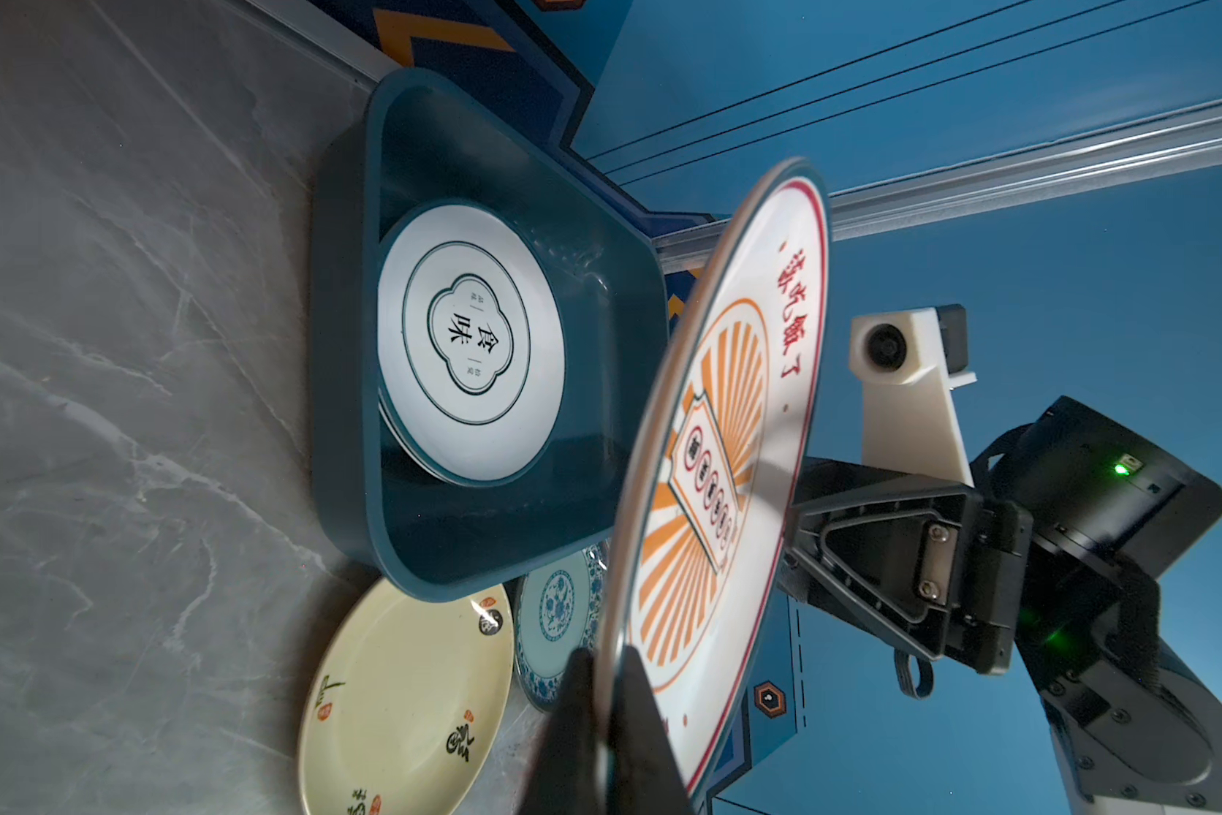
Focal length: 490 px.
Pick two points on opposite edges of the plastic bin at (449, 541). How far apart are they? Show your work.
True size ≈ 24.8 cm
Edges: (486, 586), (490, 112)
Size in pixels = √((490 − 486)² + (586 − 112)²) = 474 px
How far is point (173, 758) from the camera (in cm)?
20.0
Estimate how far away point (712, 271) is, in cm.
9.2
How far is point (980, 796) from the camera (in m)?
0.579
